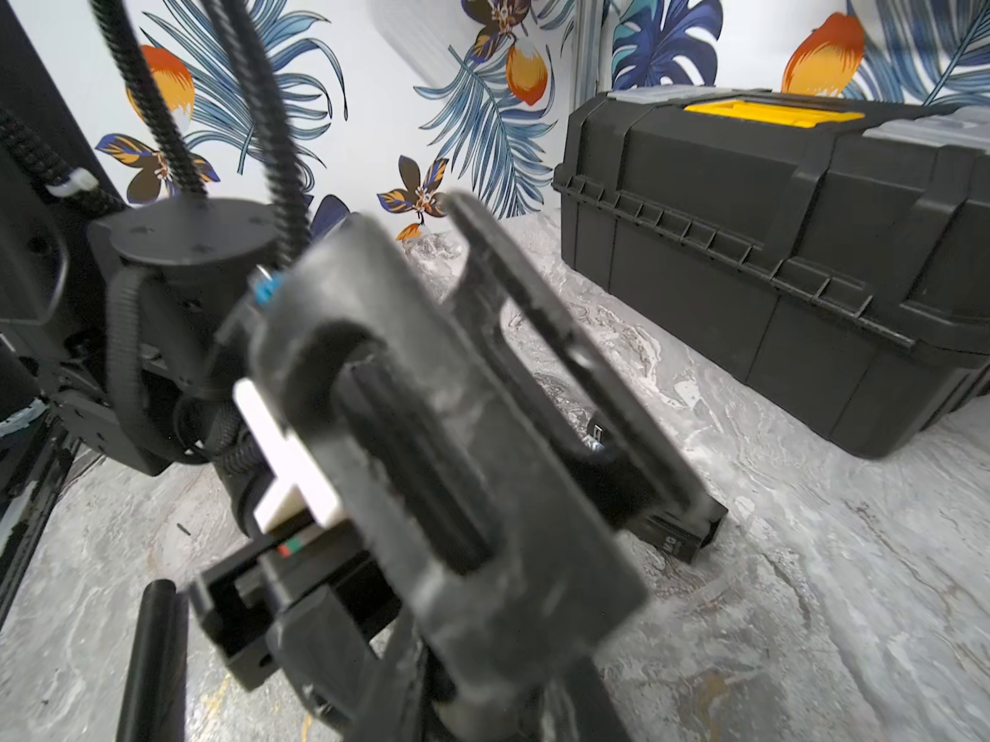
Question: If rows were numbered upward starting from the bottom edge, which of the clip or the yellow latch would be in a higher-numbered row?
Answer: the yellow latch

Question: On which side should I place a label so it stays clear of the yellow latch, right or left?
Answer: left

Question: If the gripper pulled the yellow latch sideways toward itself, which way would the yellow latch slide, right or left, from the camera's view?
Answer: left

